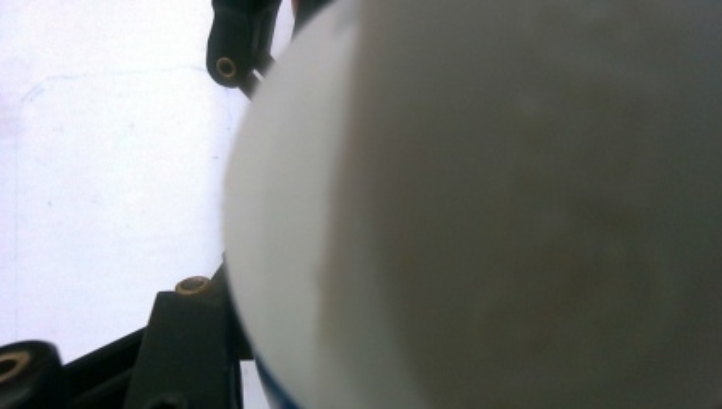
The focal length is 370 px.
- I want to know how far pixel (28, 46) is from the camera. Report lengths in cm.
- 30.4 centimetres
- If I'm looking through this camera, how far away is pixel (120, 97) in cm?
- 29.8 centimetres
- Estimate depth: pixel (176, 181). Report lengths in cm.
- 29.2 centimetres
